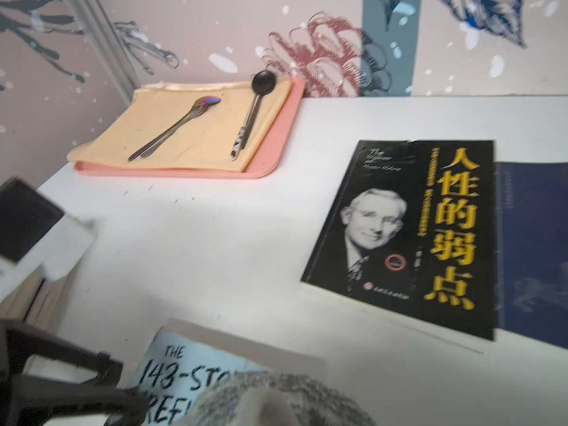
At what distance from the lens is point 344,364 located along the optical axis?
0.192 m

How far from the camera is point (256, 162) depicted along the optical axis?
0.349 metres

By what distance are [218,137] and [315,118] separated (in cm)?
14.3

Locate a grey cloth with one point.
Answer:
(266, 415)

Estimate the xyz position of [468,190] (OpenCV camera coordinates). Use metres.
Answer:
(0.173, -0.019, 0.260)

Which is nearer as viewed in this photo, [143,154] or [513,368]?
[513,368]

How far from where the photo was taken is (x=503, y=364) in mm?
177

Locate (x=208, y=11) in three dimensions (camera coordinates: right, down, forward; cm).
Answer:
(-12.2, -30.3, 44.4)

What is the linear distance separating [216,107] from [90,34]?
0.315 metres

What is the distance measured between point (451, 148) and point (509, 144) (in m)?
0.056

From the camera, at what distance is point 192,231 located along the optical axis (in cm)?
29.4

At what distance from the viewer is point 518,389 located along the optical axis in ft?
0.560

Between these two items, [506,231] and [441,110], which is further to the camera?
[441,110]

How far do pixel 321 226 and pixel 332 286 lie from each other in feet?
0.202

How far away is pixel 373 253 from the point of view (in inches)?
9.26

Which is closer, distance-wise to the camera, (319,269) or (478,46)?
(319,269)

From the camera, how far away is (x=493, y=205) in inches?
9.56

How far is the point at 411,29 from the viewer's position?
372mm
